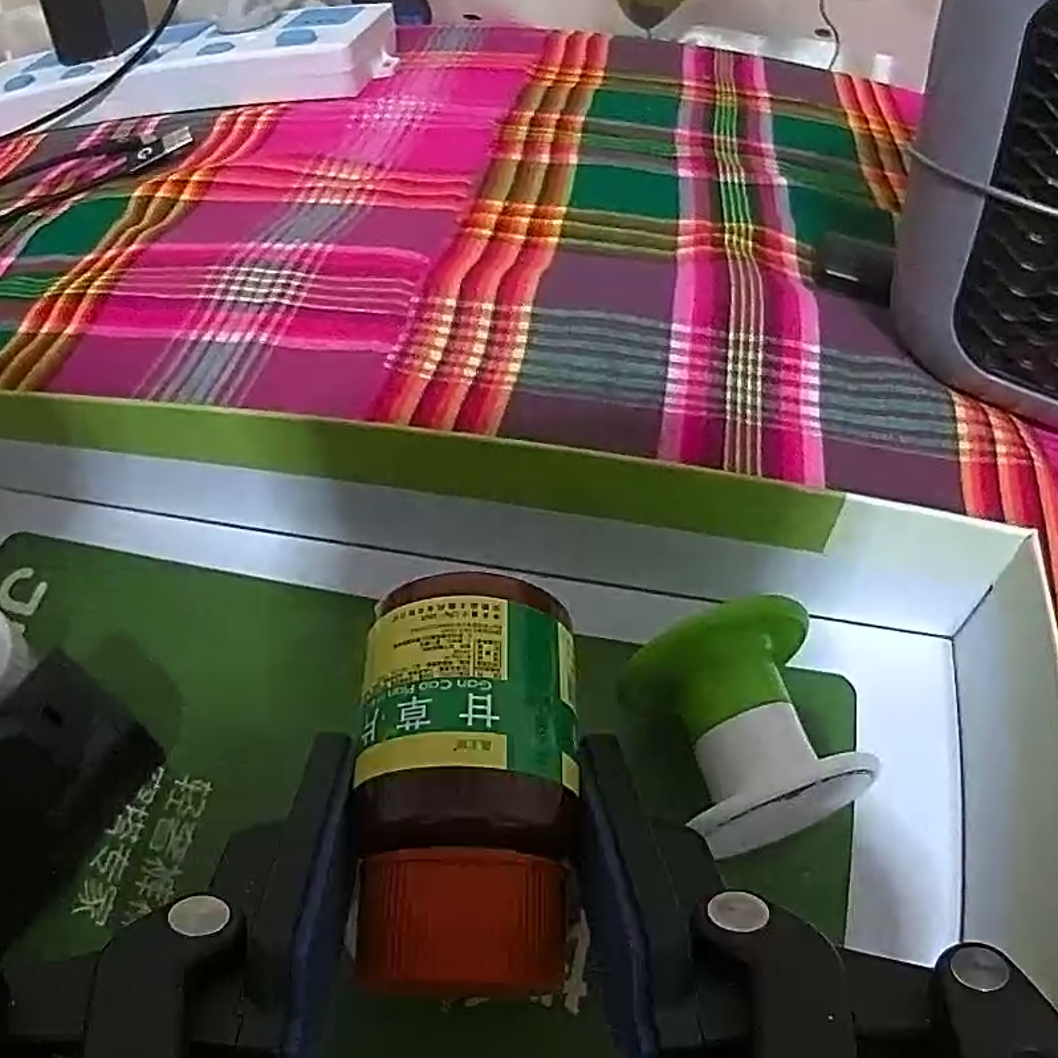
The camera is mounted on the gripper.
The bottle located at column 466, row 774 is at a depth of 9.7 centimeters.
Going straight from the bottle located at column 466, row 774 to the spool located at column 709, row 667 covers 4.1 centimeters.
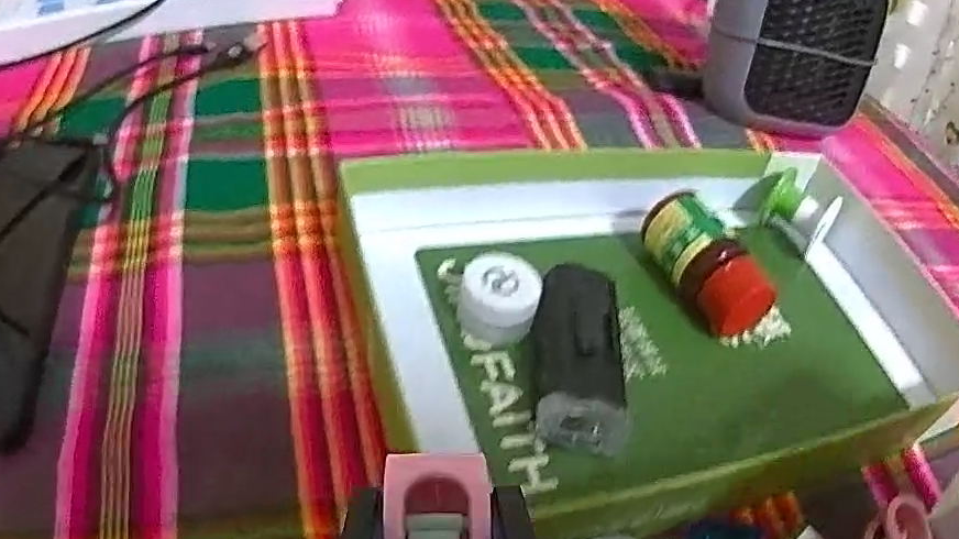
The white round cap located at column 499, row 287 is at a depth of 22.2 centimeters.
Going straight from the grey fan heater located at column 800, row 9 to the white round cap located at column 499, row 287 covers 25.7 centimeters.
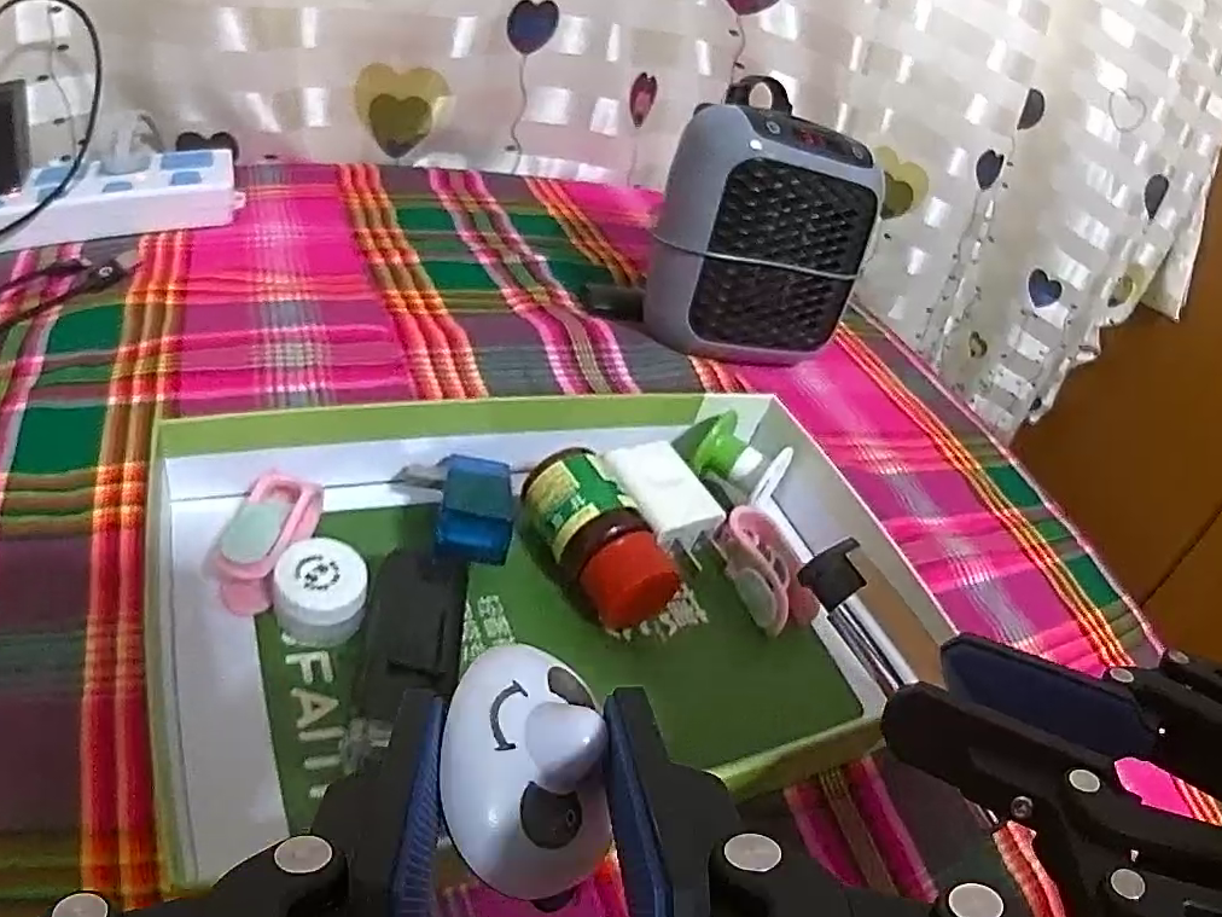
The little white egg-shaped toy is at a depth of 10.9 centimeters.
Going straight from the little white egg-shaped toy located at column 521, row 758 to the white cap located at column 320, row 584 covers 10.8 centimeters.
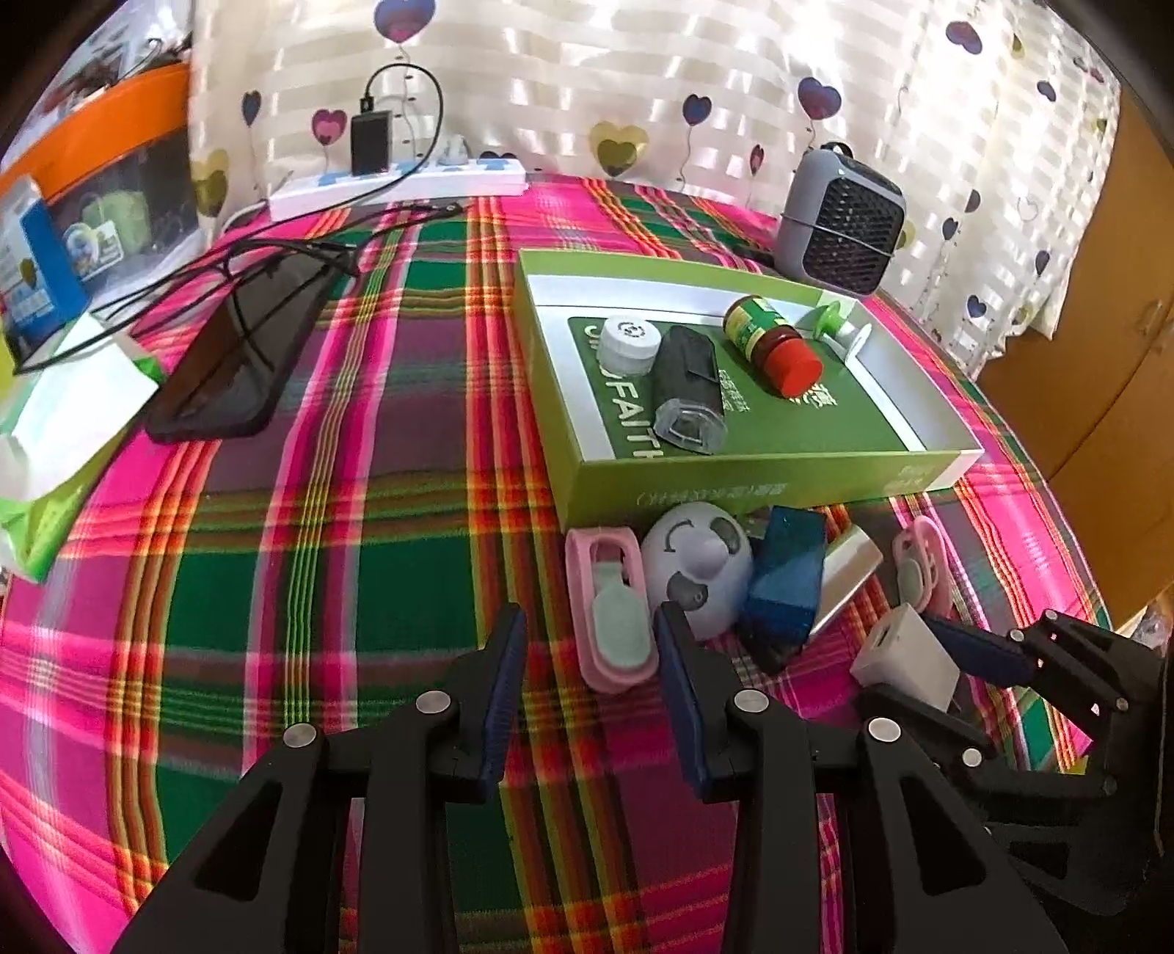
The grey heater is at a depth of 27.4 centimeters.
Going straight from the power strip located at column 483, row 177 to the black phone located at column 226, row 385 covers 31.5 centimeters.
